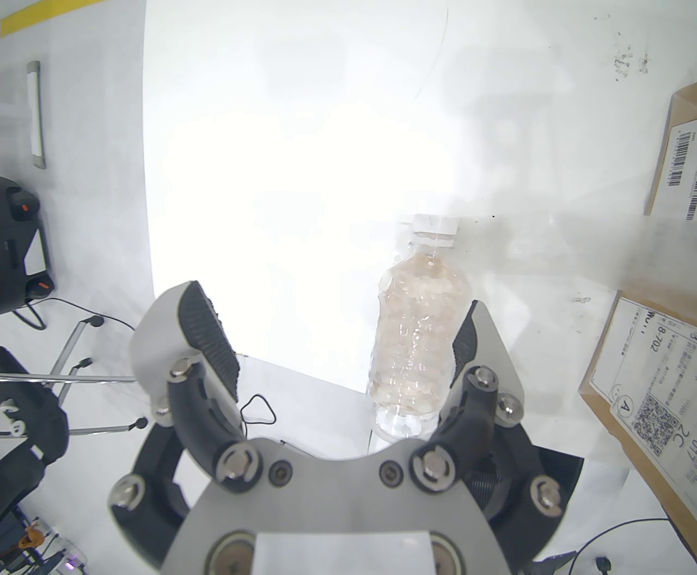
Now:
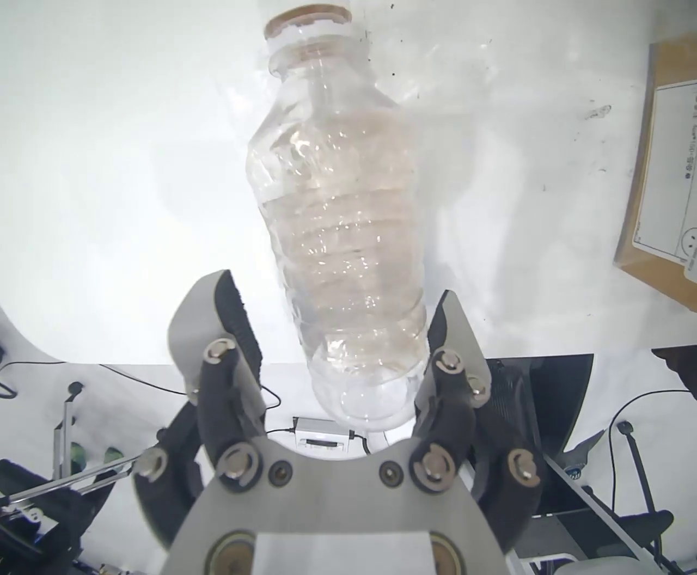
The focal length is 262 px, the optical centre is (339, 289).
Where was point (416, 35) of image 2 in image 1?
[486, 236]
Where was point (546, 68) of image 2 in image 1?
[555, 270]
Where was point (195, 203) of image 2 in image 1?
[331, 273]
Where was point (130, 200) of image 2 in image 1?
[293, 257]
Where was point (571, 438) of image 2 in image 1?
[542, 548]
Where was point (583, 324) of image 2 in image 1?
[552, 425]
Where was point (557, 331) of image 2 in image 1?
[533, 425]
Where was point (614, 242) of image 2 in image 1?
[580, 377]
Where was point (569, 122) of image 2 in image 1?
[562, 300]
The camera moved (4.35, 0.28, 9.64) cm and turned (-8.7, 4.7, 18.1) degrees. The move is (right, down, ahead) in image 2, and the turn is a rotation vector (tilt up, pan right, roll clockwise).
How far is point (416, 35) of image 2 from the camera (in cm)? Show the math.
In image 1: (486, 236)
Lens distortion: too large to triangulate
Depth by eye ≈ 10.1 cm
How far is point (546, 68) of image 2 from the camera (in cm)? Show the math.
In image 1: (555, 270)
Lens distortion: too large to triangulate
Depth by eye ≈ 10.1 cm
